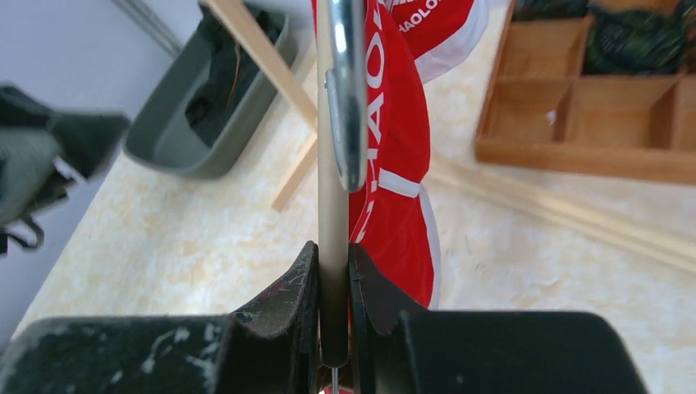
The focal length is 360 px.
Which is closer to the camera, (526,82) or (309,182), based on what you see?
(526,82)

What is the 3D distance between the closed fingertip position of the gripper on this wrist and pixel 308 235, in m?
0.333

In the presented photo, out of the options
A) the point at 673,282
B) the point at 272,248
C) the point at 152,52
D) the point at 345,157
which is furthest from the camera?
the point at 152,52

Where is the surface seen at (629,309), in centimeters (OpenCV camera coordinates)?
(25.1, 9.9, 31.3)

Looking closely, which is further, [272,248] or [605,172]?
[272,248]

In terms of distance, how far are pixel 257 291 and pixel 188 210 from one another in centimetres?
21.5

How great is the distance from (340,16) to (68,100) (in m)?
0.837

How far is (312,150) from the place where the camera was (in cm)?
51.5

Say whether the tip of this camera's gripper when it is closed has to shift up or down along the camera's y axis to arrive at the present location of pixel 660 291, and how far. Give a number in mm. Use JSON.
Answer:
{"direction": "down", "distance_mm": 61}

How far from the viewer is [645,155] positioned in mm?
318

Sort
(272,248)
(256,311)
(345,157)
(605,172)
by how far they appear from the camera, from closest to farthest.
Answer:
(256,311) → (345,157) → (605,172) → (272,248)

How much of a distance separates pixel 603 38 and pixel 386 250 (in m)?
0.354

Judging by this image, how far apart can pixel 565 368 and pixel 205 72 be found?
0.822m

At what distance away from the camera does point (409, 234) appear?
20.1 centimetres

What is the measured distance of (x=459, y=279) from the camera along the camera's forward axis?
14.96 inches

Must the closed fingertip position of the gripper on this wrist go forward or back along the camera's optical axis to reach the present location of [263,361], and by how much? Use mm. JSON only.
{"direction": "back", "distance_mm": 103}

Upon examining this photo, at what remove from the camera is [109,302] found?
571mm

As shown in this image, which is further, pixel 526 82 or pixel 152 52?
pixel 152 52

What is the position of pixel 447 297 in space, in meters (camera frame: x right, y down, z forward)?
(0.106, 0.104, 0.376)

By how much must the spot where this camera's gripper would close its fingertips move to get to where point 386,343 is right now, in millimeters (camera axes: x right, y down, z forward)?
(9, -3, -106)

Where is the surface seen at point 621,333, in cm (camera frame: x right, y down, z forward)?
(24.0, 11.8, 30.8)

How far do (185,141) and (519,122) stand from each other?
0.570 metres

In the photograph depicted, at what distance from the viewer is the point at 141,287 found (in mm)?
557

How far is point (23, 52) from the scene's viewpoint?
0.635 m

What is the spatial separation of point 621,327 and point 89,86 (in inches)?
37.52

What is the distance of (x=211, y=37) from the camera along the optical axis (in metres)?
0.727

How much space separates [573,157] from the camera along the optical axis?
355 millimetres
